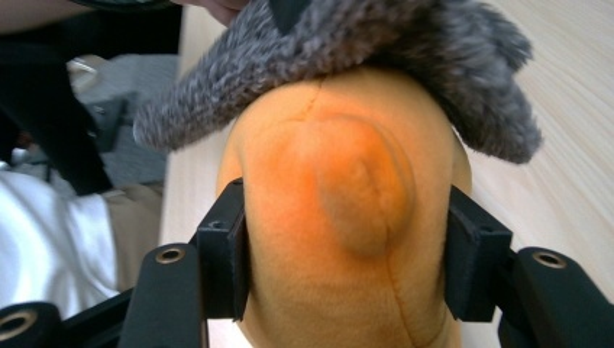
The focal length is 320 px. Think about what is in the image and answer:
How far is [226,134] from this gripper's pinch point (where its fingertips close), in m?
0.182

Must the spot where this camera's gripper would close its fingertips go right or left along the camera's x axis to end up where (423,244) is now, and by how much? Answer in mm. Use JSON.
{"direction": "right", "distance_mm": 19}

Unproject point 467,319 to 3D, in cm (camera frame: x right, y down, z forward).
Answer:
(3.9, 3.5, 7.6)

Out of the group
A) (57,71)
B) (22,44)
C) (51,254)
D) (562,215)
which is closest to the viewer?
(562,215)

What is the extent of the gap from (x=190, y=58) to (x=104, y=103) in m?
1.238

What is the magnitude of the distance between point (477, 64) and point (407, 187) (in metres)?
0.045

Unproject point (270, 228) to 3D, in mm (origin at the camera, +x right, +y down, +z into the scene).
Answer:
(-8, 12, 70)

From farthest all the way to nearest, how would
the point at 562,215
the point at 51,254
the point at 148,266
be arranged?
the point at 51,254, the point at 562,215, the point at 148,266

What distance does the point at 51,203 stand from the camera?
0.937ft

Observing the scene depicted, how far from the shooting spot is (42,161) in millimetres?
1141

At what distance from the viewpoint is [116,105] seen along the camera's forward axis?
131.3 centimetres

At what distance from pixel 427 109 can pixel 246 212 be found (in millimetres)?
52

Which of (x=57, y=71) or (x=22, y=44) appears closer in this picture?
(x=22, y=44)

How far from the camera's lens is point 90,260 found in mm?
274

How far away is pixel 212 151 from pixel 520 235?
230 millimetres

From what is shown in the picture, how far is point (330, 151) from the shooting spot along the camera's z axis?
0.212ft

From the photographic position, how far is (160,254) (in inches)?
2.67

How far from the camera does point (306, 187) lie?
0.067 metres

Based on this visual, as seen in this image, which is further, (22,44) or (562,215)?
(22,44)

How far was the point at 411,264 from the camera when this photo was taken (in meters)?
0.072

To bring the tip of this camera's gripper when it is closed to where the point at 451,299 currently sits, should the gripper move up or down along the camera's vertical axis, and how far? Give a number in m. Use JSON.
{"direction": "down", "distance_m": 0.025}

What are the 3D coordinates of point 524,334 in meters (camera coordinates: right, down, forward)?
(0.045, 0.033, 0.064)

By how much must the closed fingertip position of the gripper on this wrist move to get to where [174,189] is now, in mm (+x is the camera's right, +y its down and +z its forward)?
(-109, 5, 126)

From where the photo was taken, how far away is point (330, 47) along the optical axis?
0.084 metres

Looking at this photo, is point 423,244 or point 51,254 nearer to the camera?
point 423,244

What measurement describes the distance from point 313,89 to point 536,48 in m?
0.354

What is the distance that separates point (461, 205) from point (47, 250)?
297 mm
